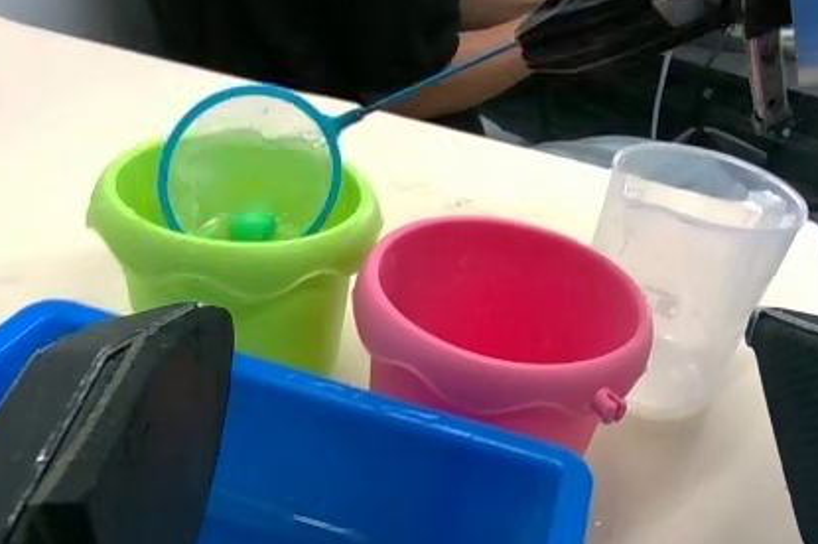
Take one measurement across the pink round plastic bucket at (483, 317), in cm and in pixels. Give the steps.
True size ≈ 10.4 cm
Opposite edges: (360, 280), (645, 366)
Size in the image = √((645 − 360)² + (366 − 280)²) = 298 px
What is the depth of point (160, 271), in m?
0.282
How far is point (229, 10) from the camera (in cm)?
90.9
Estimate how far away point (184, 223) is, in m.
0.319
